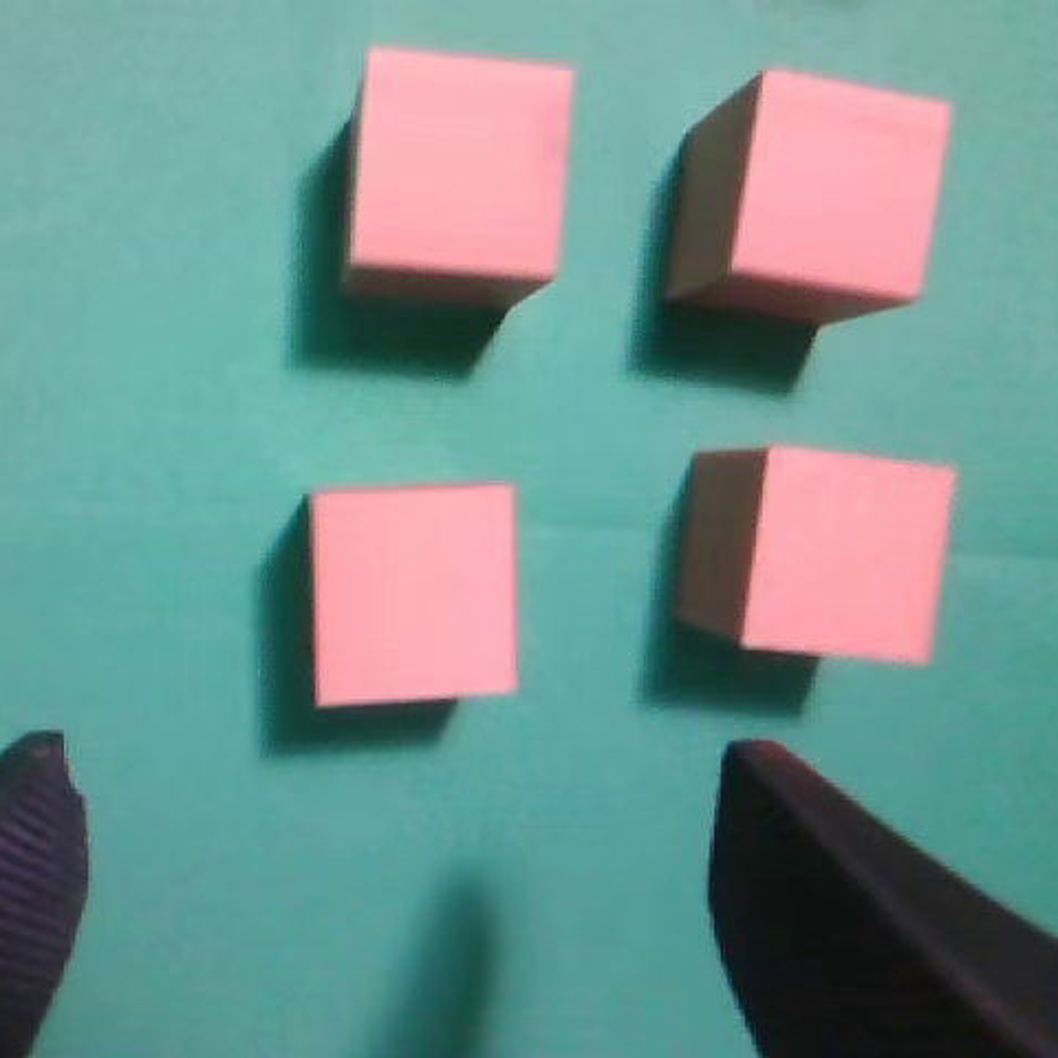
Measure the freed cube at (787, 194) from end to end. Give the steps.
True size ≈ 3.9 cm
Endpoints: (681, 178), (934, 218)
Size in the image = √((934 - 681)² + (218 - 178)²) = 256 px
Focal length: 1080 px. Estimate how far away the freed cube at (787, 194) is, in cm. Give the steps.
Distance = focal length · true size / size in the image = 1080 · 3.9 / 256 = 16.5 cm
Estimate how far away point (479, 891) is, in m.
0.190
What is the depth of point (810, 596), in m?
0.165
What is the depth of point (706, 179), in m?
0.176
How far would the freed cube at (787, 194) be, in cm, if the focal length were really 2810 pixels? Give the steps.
Distance = focal length · true size / size in the image = 2810 · 3.9 / 256 = 42.8 cm
